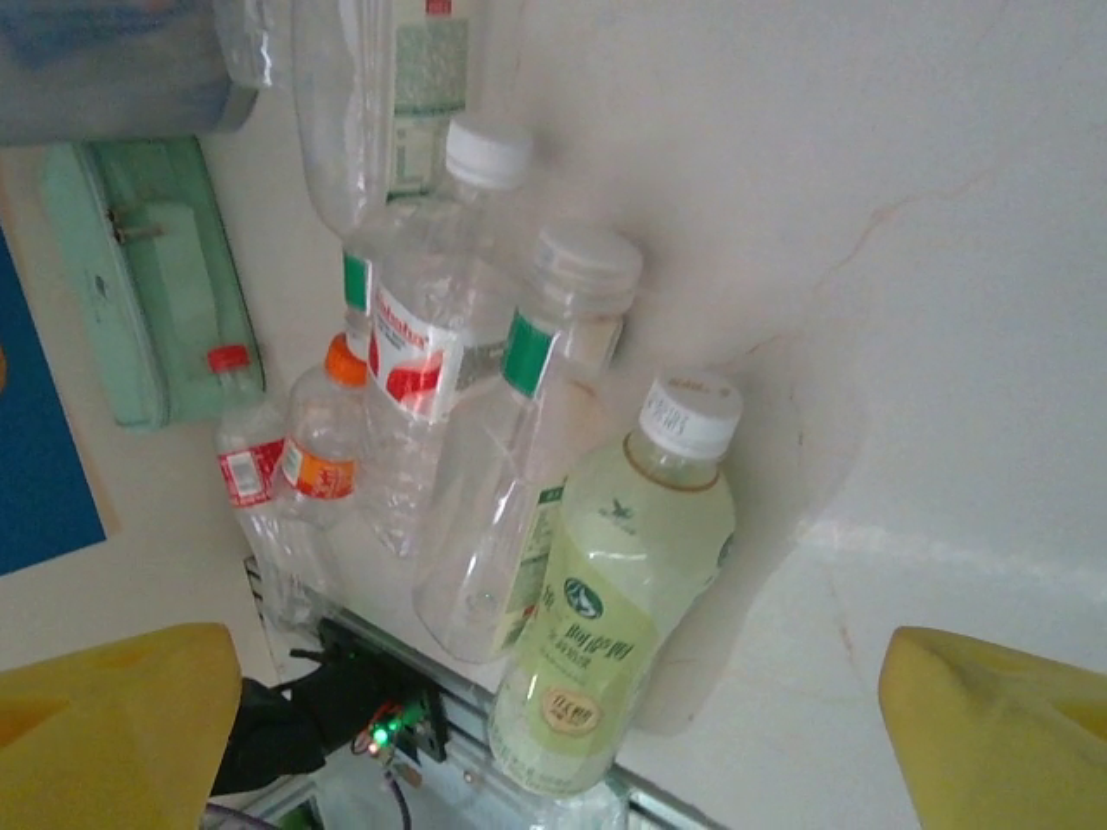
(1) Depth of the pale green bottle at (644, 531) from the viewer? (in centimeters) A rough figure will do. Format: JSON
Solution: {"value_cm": 22}
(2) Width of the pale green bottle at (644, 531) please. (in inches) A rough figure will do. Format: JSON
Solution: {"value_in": 2}
